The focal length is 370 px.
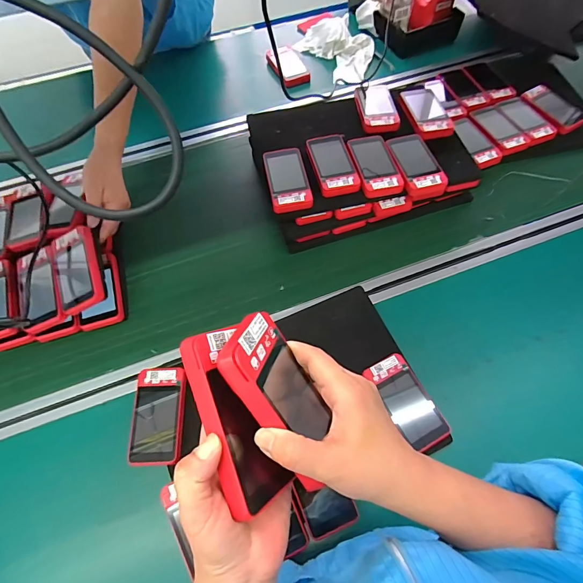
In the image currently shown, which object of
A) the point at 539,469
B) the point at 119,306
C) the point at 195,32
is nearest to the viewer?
the point at 539,469

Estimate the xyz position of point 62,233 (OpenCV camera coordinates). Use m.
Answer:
(-0.337, -0.085, 0.541)

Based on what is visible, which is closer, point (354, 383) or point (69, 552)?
point (354, 383)

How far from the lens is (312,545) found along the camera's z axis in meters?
0.42

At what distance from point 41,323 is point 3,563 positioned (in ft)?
2.83

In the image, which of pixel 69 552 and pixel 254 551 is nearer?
pixel 254 551

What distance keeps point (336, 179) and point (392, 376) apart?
306 mm

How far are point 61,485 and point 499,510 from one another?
1.12 meters

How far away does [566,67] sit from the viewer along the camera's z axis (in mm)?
793

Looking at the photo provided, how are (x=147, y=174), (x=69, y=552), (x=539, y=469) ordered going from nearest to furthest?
(x=539, y=469) → (x=147, y=174) → (x=69, y=552)

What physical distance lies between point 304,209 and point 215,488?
422mm

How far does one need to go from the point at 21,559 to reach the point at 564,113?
1.62m

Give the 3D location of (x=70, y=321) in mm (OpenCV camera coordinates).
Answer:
(-325, 44, 540)

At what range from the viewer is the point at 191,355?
0.24m

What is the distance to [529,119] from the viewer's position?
0.71 meters

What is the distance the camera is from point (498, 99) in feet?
2.37

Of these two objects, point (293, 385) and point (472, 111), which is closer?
point (293, 385)

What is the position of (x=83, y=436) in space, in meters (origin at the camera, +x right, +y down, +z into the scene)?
(-0.567, 0.395, 1.003)

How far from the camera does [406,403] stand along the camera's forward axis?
0.63 metres

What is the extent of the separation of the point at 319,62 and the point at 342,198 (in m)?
0.47

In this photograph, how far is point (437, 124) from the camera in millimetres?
620

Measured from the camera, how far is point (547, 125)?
684 millimetres

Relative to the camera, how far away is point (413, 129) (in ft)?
2.07
